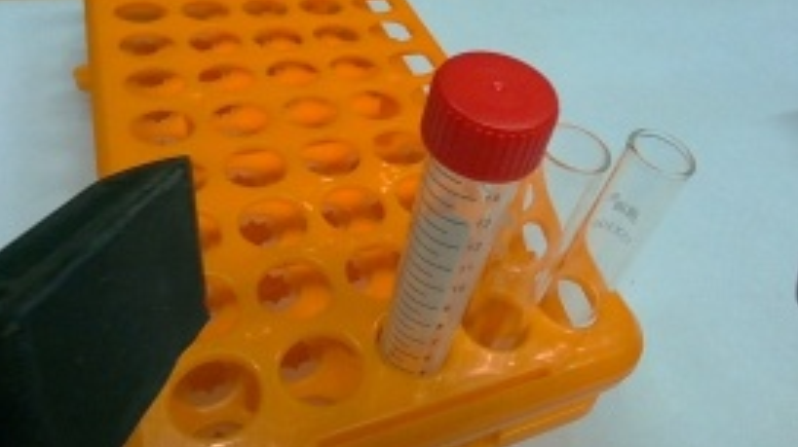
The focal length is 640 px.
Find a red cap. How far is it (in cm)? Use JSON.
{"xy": [489, 109], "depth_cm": 9.6}
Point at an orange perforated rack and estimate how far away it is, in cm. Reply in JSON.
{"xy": [267, 54], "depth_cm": 22.7}
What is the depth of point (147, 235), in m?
0.075
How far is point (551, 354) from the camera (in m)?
0.157
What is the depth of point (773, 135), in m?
0.342
